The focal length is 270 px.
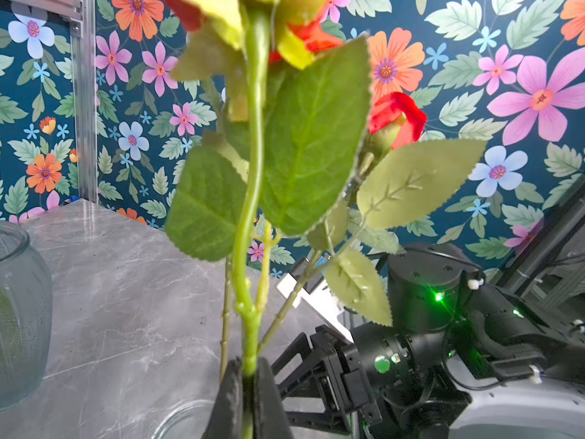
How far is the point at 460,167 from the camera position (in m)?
0.158

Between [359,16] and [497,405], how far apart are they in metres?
0.549

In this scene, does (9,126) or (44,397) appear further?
(9,126)

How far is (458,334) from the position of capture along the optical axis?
0.288m

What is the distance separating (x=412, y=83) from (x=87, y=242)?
2.284ft

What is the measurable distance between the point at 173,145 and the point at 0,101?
0.315 metres

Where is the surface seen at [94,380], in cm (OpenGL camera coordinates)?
(-26.4, -20.1, -31.4)

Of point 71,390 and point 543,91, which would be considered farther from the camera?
point 543,91

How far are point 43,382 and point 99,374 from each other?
2.50 inches

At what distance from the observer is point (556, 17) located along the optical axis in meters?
0.467

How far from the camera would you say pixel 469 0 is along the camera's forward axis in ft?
1.525

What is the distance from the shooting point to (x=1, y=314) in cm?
20.1

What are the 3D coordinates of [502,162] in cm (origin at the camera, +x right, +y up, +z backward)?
(37.2, 9.6, -55.2)

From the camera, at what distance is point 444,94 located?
51.7 centimetres

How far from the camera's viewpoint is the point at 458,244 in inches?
24.44

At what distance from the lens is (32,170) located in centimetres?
49.9

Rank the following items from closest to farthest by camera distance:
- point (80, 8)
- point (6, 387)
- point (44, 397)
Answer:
point (6, 387), point (44, 397), point (80, 8)

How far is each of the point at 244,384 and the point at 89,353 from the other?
39.9 cm

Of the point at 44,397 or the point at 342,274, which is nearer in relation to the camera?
the point at 342,274

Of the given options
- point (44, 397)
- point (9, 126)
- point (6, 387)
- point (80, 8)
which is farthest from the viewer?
point (80, 8)

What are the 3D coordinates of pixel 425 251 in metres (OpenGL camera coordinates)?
(0.124, -0.029, -0.278)

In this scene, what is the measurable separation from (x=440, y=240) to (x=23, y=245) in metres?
0.695

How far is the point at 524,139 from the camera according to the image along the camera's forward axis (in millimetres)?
534
